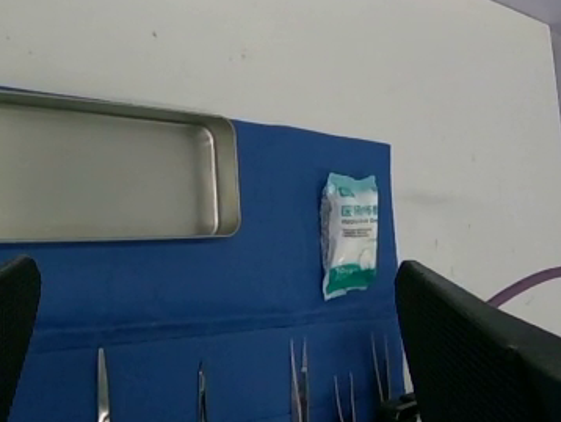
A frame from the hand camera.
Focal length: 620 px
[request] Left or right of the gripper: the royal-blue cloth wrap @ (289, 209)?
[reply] Right
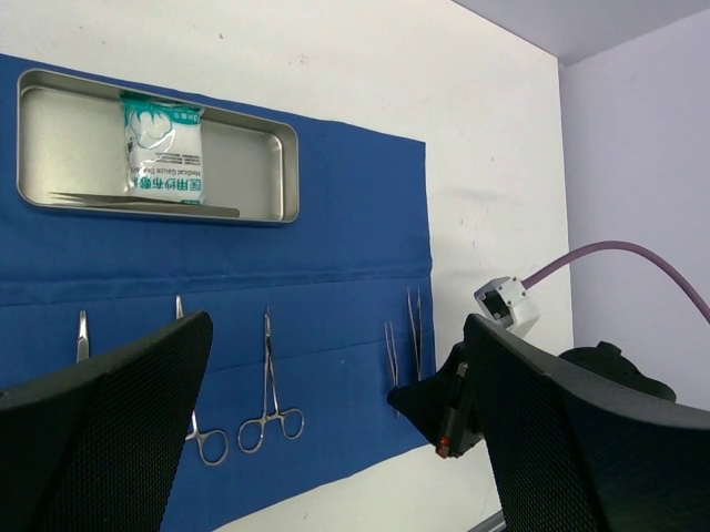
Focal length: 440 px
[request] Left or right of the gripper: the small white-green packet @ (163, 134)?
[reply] Left
